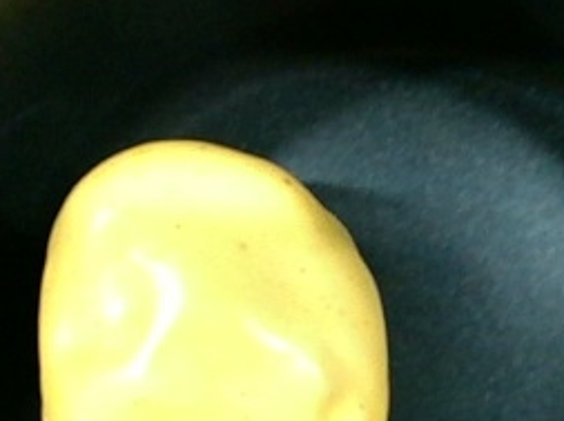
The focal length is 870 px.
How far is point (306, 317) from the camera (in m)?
0.136
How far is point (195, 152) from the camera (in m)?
0.143
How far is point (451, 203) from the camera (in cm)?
18.0
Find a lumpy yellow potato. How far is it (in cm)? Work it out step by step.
Location: (215, 388)
Opposite edges: (41, 390), (389, 390)
Size in pixels = 389 - 41 = 348 px
True size ≈ 5.6 cm
Distance from the camera = focal length * true size / size in pixels = 870 * 5.6 / 348 = 14.0 cm
